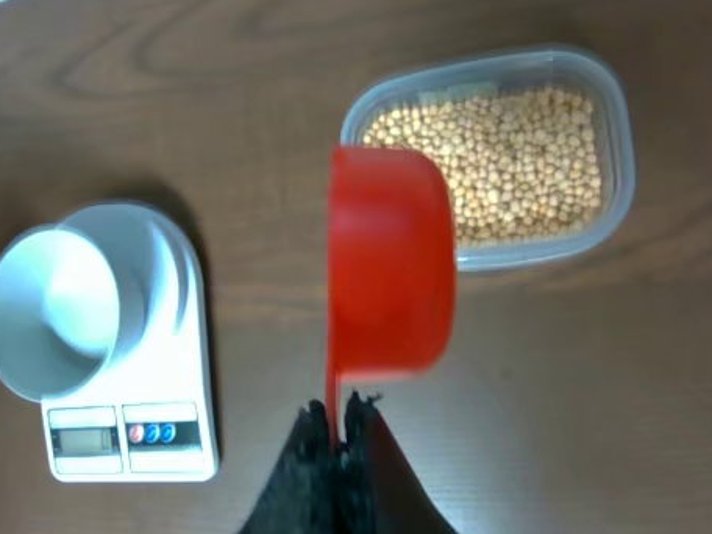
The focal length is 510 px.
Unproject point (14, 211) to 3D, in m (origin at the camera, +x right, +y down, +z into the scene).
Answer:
(-0.322, -0.052, 0.455)

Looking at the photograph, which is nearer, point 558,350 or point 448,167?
point 448,167

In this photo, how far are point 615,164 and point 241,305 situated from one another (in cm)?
27.0

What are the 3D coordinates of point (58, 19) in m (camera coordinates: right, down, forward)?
(-0.285, -0.237, 0.462)

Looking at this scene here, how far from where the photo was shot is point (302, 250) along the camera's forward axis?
0.387 metres

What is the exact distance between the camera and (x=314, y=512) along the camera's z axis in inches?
2.49

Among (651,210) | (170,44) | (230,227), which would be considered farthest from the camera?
(170,44)

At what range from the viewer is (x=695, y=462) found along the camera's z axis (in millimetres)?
320

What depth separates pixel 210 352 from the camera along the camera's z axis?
1.301 feet

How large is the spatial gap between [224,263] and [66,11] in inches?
11.83

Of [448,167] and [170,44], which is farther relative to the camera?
[170,44]

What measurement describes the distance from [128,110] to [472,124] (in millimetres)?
303

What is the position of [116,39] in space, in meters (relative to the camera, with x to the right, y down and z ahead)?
(-0.219, -0.207, 0.444)

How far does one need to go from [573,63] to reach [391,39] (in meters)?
0.149

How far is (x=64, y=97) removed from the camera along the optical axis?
17.82 inches

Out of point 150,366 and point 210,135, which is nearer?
point 150,366

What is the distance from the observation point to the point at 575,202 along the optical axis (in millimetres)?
303

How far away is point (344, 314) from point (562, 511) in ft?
1.012

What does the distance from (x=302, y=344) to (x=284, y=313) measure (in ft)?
0.089

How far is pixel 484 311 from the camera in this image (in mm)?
355

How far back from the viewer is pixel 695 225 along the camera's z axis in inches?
13.09

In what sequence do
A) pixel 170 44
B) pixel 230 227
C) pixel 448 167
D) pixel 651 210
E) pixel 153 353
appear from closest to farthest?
pixel 448 167, pixel 651 210, pixel 153 353, pixel 230 227, pixel 170 44

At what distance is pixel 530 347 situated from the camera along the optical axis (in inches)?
13.64
